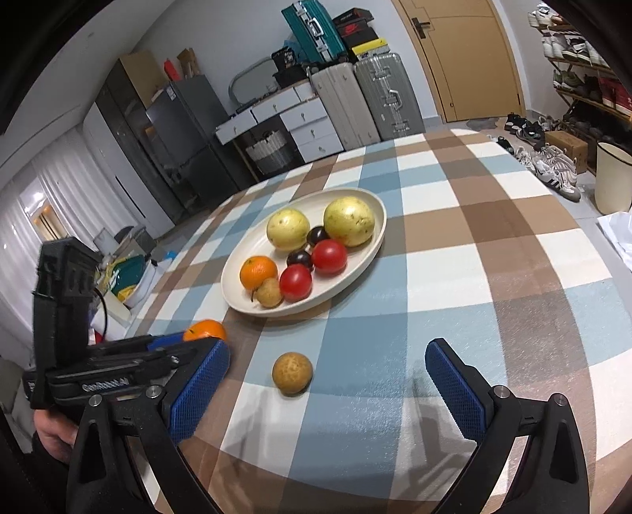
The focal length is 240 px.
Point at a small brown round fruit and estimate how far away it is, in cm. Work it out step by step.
Location: (268, 295)
Edges: (261, 285), (280, 302)
Apparent size = √((280 - 261)² + (302 - 285)²) = 25 px
True size ≈ 2.3 cm
Depth = focal length · true size / apparent size = 240 · 2.3 / 25 = 22.1 cm
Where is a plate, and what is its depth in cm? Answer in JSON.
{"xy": [255, 243], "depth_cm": 31.9}
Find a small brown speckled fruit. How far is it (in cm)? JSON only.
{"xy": [292, 370], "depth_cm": 14.8}
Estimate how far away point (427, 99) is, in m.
1.726
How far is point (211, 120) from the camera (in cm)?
189.2
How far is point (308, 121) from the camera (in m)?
1.665
